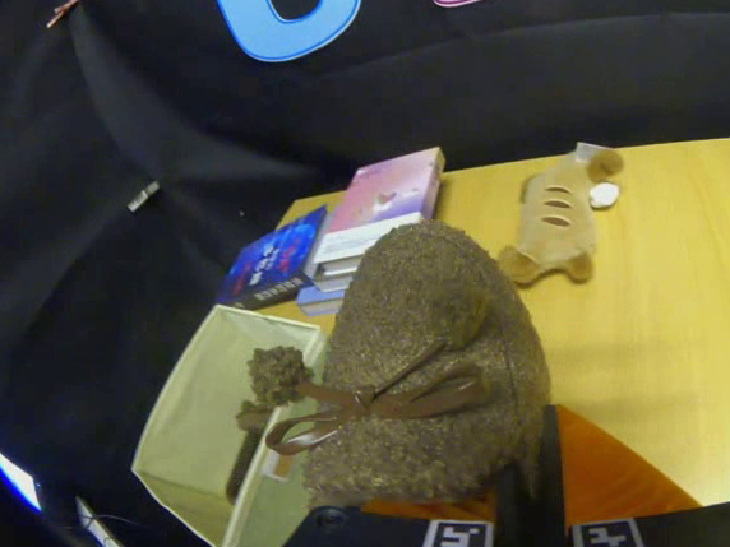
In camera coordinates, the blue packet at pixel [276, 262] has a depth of 73.8 centimeters.
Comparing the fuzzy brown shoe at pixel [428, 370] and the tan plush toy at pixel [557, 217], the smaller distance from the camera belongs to the fuzzy brown shoe.
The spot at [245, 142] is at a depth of 95.5 centimeters.
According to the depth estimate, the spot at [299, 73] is 74.1 centimeters from the camera.
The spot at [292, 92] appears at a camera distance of 78.3 centimeters.
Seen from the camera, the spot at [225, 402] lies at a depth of 49.8 centimeters.
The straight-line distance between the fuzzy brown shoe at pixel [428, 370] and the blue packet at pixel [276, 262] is 63.8 centimeters.
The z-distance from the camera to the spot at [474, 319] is 13.8 centimeters.
